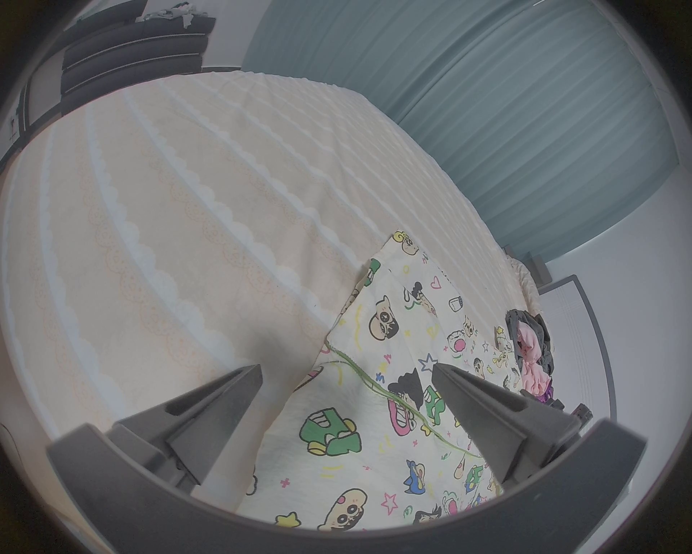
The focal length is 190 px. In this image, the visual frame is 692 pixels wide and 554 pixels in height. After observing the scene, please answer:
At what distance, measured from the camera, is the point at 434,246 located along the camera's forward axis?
0.357m

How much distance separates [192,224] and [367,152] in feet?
1.326

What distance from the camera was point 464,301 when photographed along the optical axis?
1.115 feet

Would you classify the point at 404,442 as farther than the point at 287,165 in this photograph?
No

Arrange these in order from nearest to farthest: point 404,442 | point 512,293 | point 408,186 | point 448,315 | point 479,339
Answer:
1. point 404,442
2. point 448,315
3. point 479,339
4. point 408,186
5. point 512,293

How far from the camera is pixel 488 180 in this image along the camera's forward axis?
3.451 ft

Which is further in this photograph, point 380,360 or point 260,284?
point 380,360

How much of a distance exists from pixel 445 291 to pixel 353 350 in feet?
0.684

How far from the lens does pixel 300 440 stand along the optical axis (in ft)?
0.330

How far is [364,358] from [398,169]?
0.478m

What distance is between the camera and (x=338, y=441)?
0.112 metres

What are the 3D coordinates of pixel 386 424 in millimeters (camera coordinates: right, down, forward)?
(37, 131, 137)

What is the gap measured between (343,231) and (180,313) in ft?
0.602

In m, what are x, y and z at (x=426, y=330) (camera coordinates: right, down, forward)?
(0.107, 0.070, 0.230)

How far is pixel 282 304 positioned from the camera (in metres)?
0.147

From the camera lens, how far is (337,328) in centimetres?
16.1

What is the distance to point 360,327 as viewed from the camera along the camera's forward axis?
0.567 ft

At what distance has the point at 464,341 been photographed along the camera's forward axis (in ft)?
0.889

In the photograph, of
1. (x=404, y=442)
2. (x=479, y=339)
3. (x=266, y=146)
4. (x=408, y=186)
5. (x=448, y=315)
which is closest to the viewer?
(x=404, y=442)

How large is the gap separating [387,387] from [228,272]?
0.561ft

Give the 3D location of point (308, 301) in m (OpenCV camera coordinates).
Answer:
(-0.032, 0.022, 0.161)

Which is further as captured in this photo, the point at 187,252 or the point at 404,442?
the point at 404,442
